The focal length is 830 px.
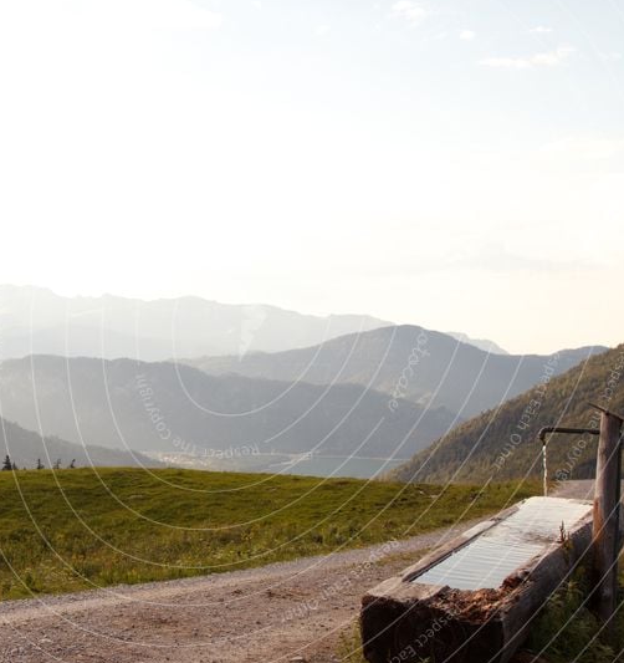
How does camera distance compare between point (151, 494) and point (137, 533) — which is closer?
point (137, 533)

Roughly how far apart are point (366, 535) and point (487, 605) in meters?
18.9

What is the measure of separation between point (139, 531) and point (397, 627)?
2449 cm

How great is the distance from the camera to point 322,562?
2458 cm

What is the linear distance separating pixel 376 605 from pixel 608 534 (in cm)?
494

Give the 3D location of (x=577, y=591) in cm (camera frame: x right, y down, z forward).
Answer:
(448, 442, 1420)

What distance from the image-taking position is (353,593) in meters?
19.4

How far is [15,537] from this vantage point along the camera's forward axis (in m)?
32.4

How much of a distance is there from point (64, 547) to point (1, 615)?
14234mm

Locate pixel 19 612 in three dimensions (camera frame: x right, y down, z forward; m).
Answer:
(-6.24, 6.01, 17.00)

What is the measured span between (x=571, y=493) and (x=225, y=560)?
19048 mm

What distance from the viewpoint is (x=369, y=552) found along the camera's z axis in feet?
86.3

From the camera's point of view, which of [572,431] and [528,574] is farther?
[572,431]

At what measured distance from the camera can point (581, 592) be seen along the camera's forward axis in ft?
47.3

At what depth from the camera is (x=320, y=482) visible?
156ft

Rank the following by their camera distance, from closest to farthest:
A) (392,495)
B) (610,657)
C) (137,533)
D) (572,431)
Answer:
(610,657) → (572,431) → (137,533) → (392,495)

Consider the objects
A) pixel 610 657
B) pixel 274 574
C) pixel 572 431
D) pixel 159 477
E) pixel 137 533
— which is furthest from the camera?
pixel 159 477

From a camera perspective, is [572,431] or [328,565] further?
[328,565]

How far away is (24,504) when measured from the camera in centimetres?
3980

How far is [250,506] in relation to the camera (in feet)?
133

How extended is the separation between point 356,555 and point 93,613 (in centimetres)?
1080

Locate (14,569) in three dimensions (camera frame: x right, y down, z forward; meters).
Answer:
(-9.37, 7.50, 25.14)

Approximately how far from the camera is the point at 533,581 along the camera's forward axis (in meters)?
13.0
